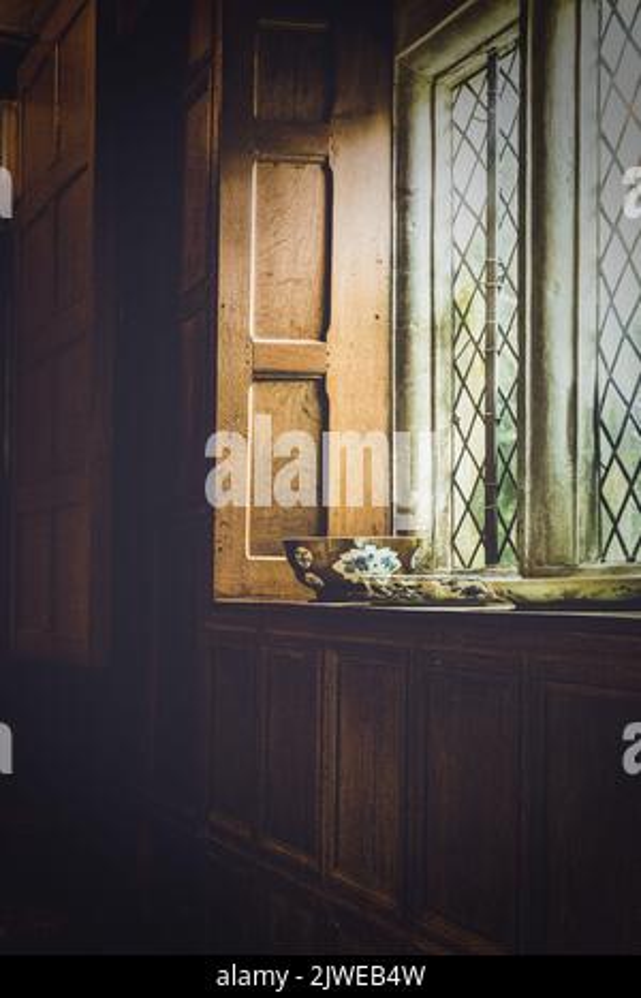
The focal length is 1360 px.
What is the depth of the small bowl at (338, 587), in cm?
340.2
